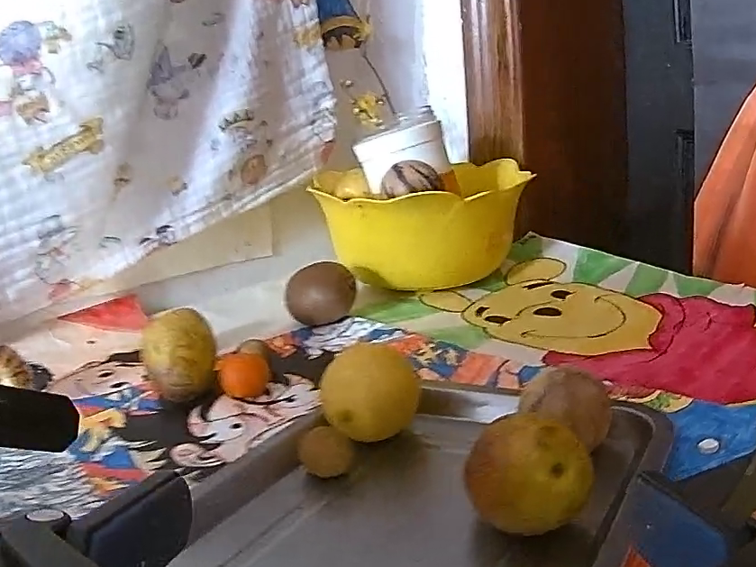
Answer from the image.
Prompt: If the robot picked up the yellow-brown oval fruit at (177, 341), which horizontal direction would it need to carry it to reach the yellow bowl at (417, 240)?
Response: right

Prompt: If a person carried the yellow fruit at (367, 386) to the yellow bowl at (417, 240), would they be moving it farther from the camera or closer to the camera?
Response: farther

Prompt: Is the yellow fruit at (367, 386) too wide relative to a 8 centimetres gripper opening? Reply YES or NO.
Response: NO

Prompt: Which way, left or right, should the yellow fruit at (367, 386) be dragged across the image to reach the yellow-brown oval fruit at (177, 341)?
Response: left

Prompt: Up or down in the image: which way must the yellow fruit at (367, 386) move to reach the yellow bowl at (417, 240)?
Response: up

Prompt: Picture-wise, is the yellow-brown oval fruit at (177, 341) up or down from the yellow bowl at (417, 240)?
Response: down

